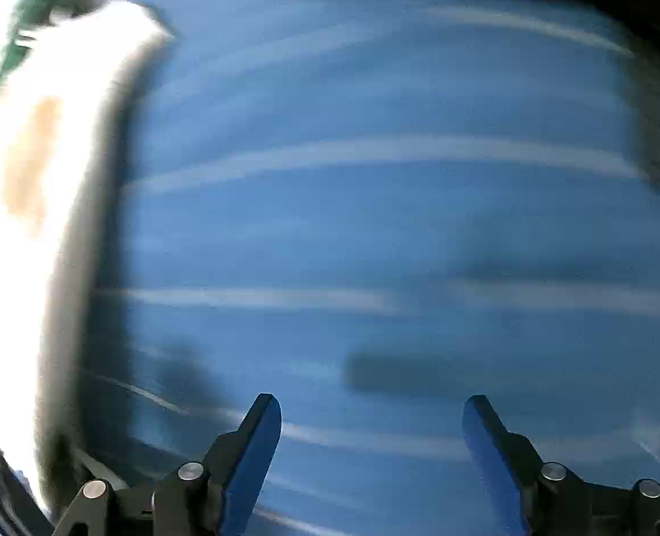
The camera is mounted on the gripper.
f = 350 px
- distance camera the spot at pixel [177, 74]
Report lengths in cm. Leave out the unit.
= 20.3
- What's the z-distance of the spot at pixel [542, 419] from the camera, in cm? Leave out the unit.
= 11.1
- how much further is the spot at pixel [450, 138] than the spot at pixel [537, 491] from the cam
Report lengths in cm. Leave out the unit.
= 7.6
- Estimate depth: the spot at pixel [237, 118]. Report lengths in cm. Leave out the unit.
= 17.6
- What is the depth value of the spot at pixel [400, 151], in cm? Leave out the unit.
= 14.0
